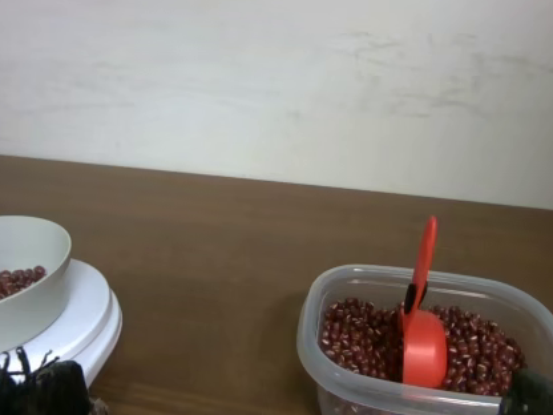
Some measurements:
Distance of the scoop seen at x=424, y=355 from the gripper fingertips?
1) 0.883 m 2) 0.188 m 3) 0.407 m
2) 0.188 m
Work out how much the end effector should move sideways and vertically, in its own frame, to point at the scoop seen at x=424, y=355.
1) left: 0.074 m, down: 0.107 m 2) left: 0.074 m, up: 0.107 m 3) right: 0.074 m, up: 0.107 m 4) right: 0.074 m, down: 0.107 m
4) right: 0.074 m, down: 0.107 m
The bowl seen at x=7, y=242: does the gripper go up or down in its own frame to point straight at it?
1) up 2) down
2) down
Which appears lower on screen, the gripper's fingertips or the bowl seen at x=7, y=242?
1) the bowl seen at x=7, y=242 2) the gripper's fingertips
2) the gripper's fingertips
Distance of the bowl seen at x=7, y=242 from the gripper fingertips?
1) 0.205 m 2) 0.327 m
2) 0.327 m
